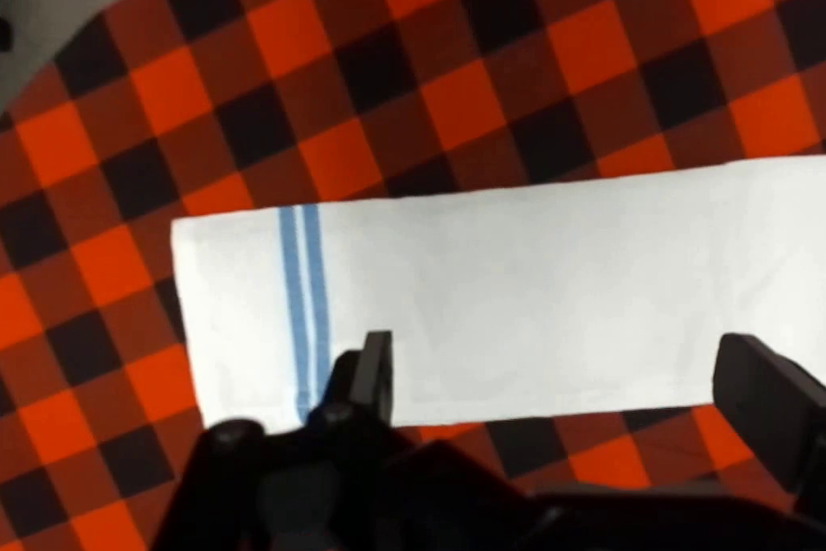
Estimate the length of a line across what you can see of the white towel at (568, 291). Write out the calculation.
Real size ≈ 14.1 cm
Edges: (561, 184), (577, 414)
Apparent size = √((577 − 561)² + (414 − 184)²) = 231 px
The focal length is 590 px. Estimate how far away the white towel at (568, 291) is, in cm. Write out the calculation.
Depth = focal length × real size / apparent size = 590 × 14.1 / 231 = 36.0 cm
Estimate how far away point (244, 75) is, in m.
0.354
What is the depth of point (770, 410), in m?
0.136
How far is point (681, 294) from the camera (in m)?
0.352
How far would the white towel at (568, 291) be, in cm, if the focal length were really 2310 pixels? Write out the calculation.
Depth = focal length × real size / apparent size = 2310 × 14.1 / 231 = 141.0 cm
